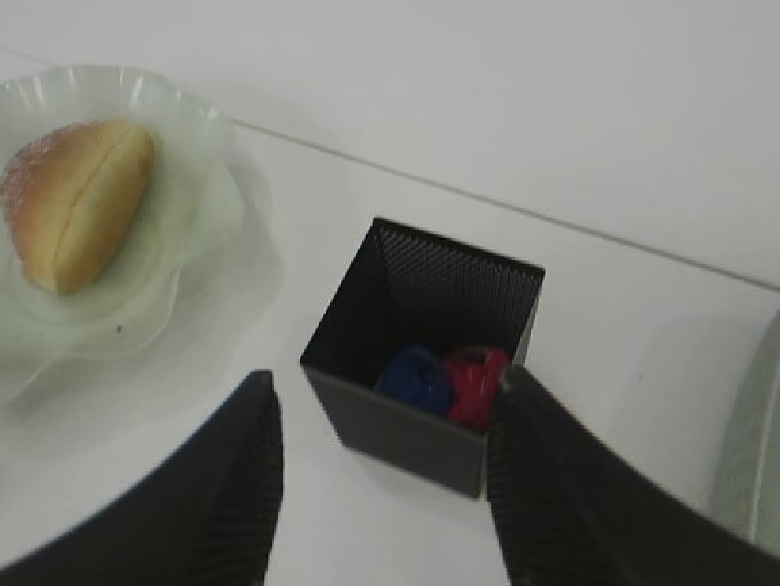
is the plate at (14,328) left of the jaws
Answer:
yes
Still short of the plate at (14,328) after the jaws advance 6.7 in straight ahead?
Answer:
yes
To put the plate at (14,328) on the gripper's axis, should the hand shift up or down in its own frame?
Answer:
down
